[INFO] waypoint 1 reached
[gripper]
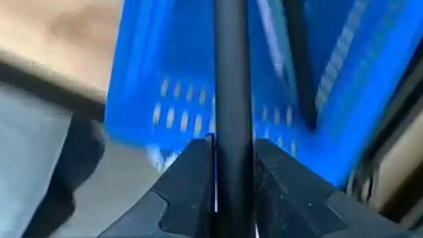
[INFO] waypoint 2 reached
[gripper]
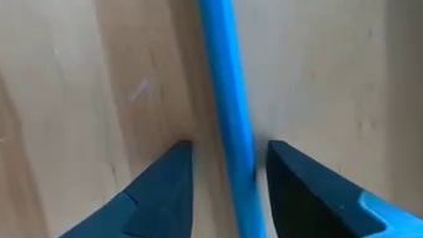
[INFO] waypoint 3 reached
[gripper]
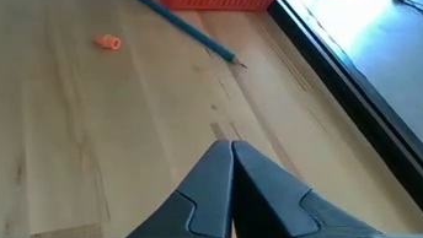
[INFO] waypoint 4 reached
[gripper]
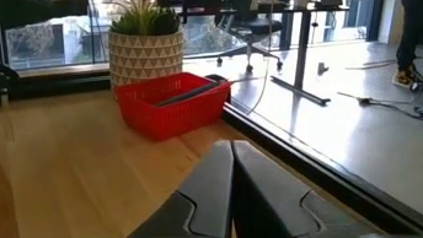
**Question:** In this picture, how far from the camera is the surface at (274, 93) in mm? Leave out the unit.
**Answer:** 3473

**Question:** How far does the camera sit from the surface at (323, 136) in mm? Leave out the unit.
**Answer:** 2665

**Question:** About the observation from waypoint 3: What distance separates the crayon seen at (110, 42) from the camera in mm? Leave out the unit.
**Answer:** 348

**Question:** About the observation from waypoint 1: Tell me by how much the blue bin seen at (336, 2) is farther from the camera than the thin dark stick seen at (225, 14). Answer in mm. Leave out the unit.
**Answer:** 104

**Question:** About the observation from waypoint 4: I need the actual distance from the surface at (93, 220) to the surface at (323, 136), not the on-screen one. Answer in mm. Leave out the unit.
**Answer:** 2424

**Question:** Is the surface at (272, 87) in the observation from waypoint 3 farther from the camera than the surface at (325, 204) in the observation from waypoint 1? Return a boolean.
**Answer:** True

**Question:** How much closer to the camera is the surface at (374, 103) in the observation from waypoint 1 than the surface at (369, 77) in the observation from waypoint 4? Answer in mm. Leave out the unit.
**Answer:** 3820

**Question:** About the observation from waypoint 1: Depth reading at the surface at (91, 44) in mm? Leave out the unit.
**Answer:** 220

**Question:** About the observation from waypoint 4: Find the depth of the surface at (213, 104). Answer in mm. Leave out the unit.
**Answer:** 615

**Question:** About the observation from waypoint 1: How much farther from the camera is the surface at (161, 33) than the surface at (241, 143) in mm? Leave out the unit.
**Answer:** 113

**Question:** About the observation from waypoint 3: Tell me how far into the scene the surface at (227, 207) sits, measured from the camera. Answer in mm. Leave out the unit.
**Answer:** 71

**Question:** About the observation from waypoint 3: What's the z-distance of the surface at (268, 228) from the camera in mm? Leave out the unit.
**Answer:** 71

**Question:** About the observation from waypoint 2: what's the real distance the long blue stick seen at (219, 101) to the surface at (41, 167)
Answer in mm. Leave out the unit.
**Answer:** 51

